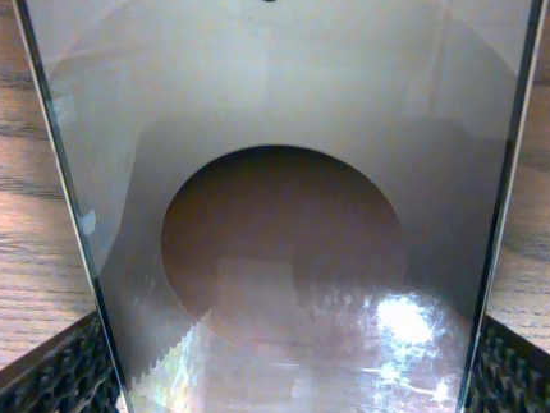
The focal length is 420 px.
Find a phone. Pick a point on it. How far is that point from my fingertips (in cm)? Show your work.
Where the fingertips would meet: at (298, 335), depth ≈ 9.5 cm
Phone: at (283, 93), depth ≈ 6.6 cm
Ahead = object depth - fingertip depth = 6.6 - 9.5 = -2.9 cm
Right of the fingertips ≈ -0.2 cm
Down from the fingertips ≈ -4.9 cm
Straight-line distance = √(ahead² + right² + down²) = √((-2.9)² + (-0.2)² + (-4.9)²) = 5.7 cm
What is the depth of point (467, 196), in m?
0.073
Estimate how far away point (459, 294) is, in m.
0.080
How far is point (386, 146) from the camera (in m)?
0.069
